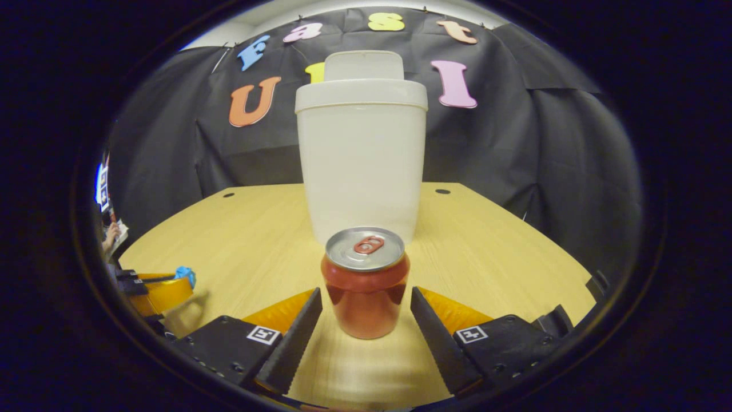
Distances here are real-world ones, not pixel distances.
distance the point at (x=247, y=308) to the point at (x=409, y=123) = 34.1 centimeters
estimated depth of the point at (x=431, y=239) = 31.9 centimeters
depth to the point at (x=486, y=256) = 25.2 centimeters
the point at (x=390, y=175) depth estimate = 25.1 centimeters
closer to camera (the point at (x=409, y=123) vs the point at (x=247, y=308)) = the point at (x=247, y=308)
the point at (x=446, y=227) observed depth = 35.9 centimeters
the point at (x=482, y=188) depth value = 69.6 centimeters
